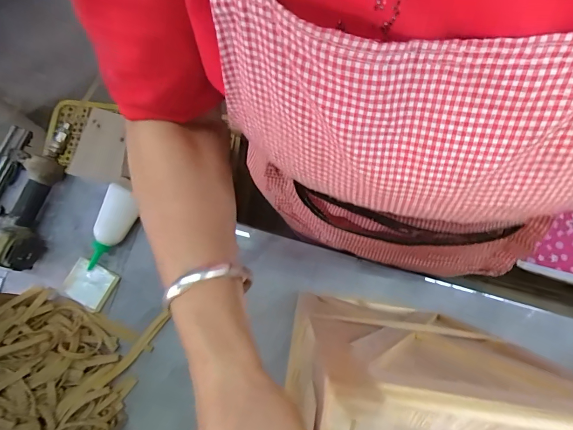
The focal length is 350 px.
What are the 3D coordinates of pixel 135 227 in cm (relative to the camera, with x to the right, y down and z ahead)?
(-26.7, 2.2, 64.4)

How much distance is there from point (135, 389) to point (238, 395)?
0.50 metres

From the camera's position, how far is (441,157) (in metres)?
0.18

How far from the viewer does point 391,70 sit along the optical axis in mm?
158

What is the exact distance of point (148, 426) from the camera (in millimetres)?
575

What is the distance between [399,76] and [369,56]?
1.9 centimetres

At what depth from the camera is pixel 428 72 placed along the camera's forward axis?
6.26 inches

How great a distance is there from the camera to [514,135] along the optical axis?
6.36 inches

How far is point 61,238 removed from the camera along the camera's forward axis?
0.64 m

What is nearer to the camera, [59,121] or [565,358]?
[565,358]

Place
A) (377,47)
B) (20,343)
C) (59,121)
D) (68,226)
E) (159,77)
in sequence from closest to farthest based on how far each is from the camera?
(377,47) → (159,77) → (20,343) → (68,226) → (59,121)

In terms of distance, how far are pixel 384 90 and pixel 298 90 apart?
0.05 m

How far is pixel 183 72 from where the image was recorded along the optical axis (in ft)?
0.78

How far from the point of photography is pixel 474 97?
6.31 inches

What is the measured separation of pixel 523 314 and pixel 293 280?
15.90 inches

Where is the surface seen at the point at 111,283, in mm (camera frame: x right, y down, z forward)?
(-300, 118, 626)

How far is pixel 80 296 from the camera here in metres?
0.62

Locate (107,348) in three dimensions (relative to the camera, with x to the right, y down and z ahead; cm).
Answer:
(-29.3, 22.0, 59.8)

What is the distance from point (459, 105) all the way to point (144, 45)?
180mm

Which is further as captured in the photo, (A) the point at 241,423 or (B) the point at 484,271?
(B) the point at 484,271

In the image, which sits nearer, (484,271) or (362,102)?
(362,102)

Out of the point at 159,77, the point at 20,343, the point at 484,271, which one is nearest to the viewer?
the point at 159,77

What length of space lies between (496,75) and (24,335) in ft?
2.19
